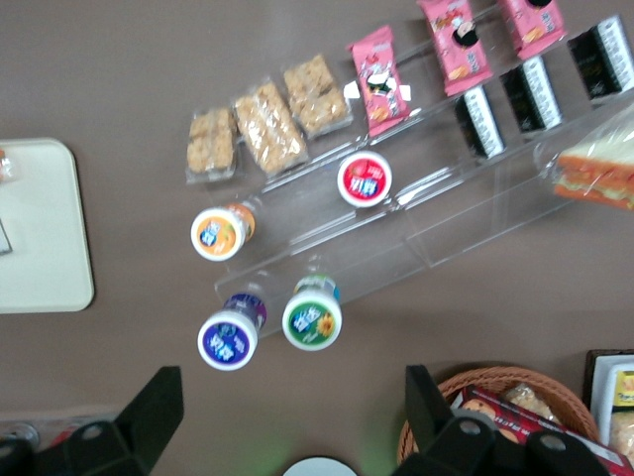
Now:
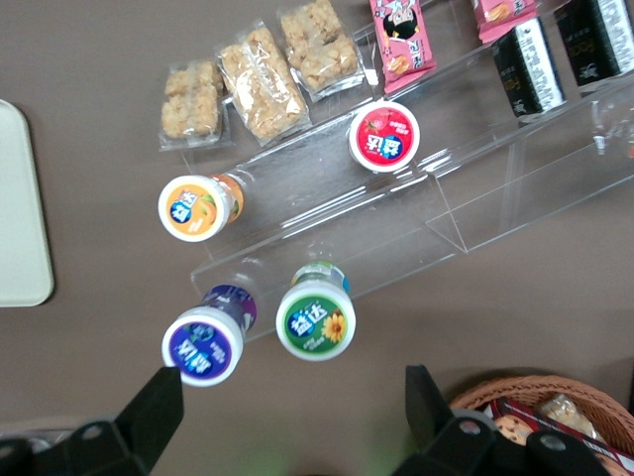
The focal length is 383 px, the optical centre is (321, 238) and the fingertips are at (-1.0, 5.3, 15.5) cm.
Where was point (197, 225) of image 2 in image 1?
[221, 248]
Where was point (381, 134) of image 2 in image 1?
[361, 178]
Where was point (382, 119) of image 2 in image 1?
[362, 167]
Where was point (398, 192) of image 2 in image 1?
[376, 221]
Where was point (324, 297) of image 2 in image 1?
[317, 304]
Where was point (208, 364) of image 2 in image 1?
[232, 353]
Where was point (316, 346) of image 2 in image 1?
[312, 339]
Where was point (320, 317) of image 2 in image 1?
[315, 318]
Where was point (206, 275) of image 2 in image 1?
[226, 285]
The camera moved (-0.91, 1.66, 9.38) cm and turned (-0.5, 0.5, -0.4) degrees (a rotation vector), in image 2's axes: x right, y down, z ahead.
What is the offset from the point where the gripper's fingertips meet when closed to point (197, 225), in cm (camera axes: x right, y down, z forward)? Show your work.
Match in image 1: (221, 248)
Lens distortion: small
Corrected for the turn = (221, 248) rotated by (0.5, -0.5, 0.4) degrees = (217, 244)
Parallax in x = 217 - 197 = 20 px
Pixels from centre = 217 - 321 = -104 px
Depth = (focal length * move right - pixels from centre * move ahead) / parallax = (383 * (-0.91) - (-104) * 9.38) / 20 = (-348.53 - (-975.52)) / 20 = 626.99 / 20 = 31.3 cm
Right of the camera = (x - centre x) * depth / focal length = (197 - 321) * 31.3 / 383 = -10.1 cm
Down from the camera = (y - centre y) * depth / focal length = (225 - 238) * 31.3 / 383 = -1.1 cm
From the fingertips = (right, down, depth) - fingertips = (-10.1, -1.1, 31.3) - (-1.0, 5.3, 15.5) = (-9.1, -6.4, 15.8) cm
Between the fingers? no
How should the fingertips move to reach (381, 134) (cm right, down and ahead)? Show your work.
Match in image 1: (361, 178)
Lens distortion: small
Corrected for the turn = (361, 178) rotated by (0.5, -0.5, 0.4) degrees = (358, 175)
Parallax in y = 175 - 134 = 41 px
Pixels from centre = 175 - 238 = -63 px
Depth = (focal length * move down - pixels from centre * move ahead) / parallax = (383 * 1.66 - (-63) * 9.38) / 41 = (635.78 - (-590.94)) / 41 = 1226.72 / 41 = 29.9 cm
Right of the camera = (x - centre x) * depth / focal length = (381 - 321) * 29.9 / 383 = 4.7 cm
Down from the camera = (y - centre y) * depth / focal length = (134 - 238) * 29.9 / 383 = -8.1 cm
From the fingertips = (right, down, depth) - fingertips = (4.7, -8.1, 29.9) - (-1.0, 5.3, 15.5) = (5.7, -13.4, 14.4) cm
Between the fingers? no
